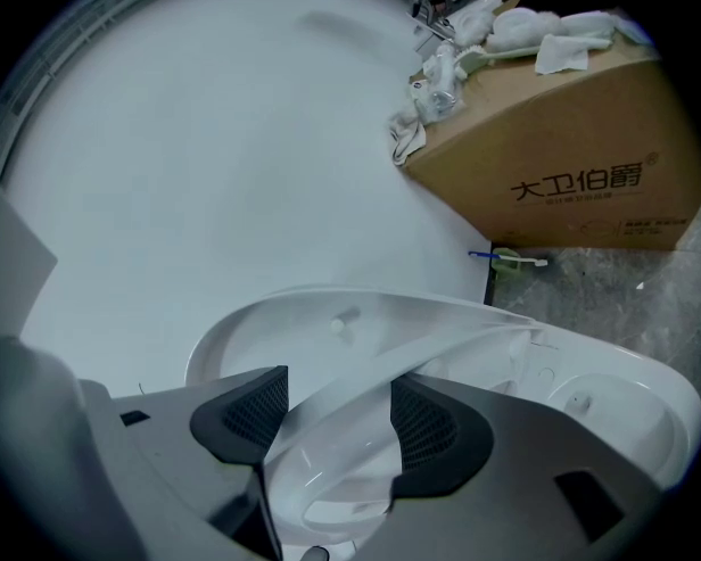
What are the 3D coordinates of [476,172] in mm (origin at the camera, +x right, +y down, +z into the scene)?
(305, -263, 330)

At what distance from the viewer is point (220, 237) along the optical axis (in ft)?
0.89

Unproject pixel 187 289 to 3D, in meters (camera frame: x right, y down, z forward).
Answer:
(-0.308, 0.015, 0.250)

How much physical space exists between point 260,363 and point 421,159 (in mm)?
528

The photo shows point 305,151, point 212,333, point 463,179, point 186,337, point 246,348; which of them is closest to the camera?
point 212,333

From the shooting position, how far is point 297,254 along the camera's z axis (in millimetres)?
337

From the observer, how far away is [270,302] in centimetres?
16.7

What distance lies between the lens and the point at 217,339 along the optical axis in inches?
6.04

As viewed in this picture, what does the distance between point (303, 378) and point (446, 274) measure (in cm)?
52.1

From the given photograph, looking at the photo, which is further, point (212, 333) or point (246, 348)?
point (246, 348)

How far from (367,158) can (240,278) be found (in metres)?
0.41

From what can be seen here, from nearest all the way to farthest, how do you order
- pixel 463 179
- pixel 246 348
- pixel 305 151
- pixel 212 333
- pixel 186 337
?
pixel 212 333, pixel 246 348, pixel 186 337, pixel 305 151, pixel 463 179

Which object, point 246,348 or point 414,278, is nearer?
point 246,348

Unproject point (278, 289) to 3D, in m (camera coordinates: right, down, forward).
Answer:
(-0.142, 0.018, 0.323)

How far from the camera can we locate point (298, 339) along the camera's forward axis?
18.6 centimetres

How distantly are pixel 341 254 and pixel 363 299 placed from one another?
0.685 ft

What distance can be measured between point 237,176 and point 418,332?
0.42 m

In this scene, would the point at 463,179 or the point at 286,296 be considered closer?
the point at 286,296

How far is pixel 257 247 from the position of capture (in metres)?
0.30

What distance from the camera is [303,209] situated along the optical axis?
1.098ft

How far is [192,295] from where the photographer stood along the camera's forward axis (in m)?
0.26

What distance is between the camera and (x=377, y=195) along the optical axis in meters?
0.41

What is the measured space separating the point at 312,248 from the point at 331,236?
0.167ft
